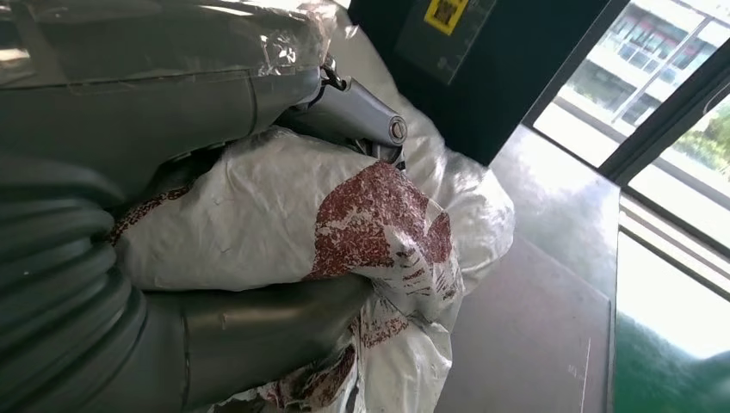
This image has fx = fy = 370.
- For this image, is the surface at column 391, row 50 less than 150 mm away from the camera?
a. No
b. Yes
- a
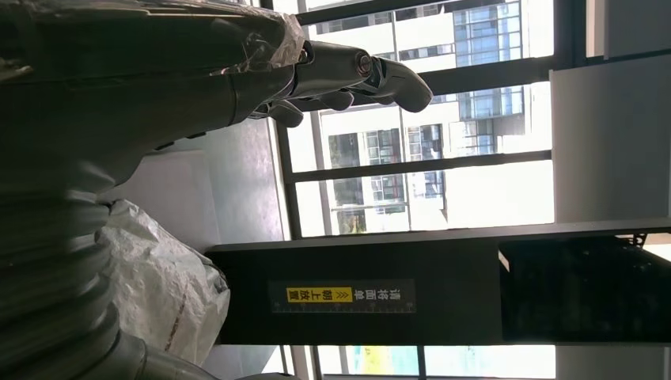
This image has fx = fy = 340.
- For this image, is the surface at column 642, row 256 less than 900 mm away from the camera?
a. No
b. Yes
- b
